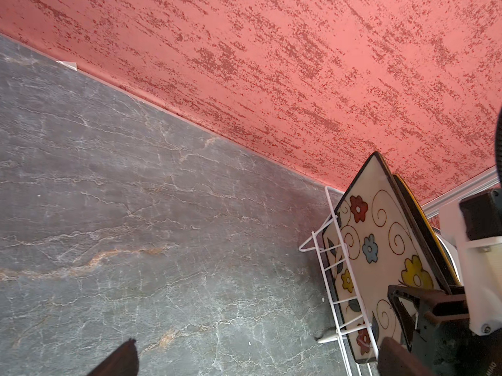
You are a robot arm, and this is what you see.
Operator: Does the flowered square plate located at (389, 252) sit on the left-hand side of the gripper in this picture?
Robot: no
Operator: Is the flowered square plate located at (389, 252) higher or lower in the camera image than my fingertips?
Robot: higher
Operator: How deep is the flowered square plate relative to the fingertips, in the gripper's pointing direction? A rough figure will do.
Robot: 0.18 metres
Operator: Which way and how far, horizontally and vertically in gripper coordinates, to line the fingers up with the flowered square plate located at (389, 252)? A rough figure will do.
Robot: right 0.16 metres, down 0.08 metres
